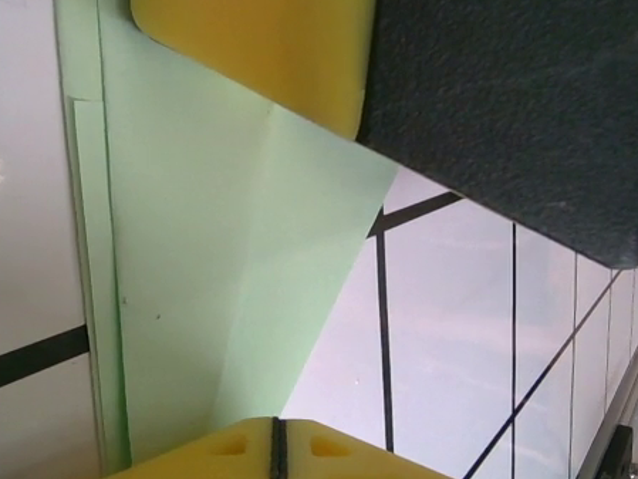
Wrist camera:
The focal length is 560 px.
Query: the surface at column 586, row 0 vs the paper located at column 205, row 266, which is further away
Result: The paper located at column 205, row 266, I'd say.
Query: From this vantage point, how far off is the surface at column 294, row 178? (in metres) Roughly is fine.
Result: 0.11 m or so.
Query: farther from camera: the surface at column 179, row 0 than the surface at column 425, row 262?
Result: No.
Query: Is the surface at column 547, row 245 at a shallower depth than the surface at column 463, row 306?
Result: No.
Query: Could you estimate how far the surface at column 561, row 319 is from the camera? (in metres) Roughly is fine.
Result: 0.29 m, roughly.
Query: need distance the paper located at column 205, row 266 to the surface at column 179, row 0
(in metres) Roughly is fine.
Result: I get 0.04 m.
